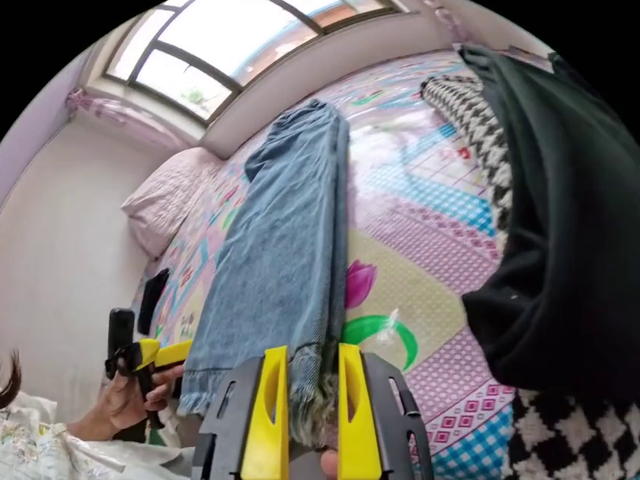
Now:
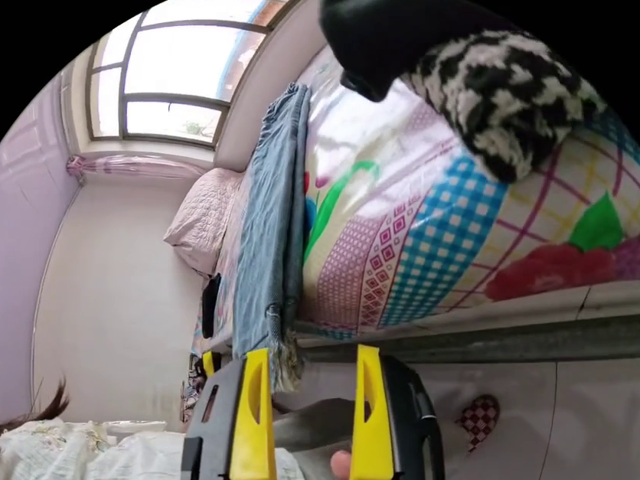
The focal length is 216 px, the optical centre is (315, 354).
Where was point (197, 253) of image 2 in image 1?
[151, 232]
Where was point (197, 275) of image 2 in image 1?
[144, 254]
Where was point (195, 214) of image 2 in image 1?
[162, 190]
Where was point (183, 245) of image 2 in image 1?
[139, 219]
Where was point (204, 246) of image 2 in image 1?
[159, 226]
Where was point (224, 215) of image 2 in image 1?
[190, 200]
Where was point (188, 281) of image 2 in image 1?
[133, 258]
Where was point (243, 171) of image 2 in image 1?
[226, 160]
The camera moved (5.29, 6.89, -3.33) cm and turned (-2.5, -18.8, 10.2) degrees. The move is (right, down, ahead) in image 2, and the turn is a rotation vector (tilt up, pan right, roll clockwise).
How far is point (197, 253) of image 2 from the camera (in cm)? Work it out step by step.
Match in image 1: (151, 232)
Lens distortion: too large to triangulate
Depth ≈ 166.8 cm
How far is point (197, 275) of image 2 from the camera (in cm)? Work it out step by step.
Match in image 1: (144, 254)
Lens distortion: too large to triangulate
Depth ≈ 206.6 cm
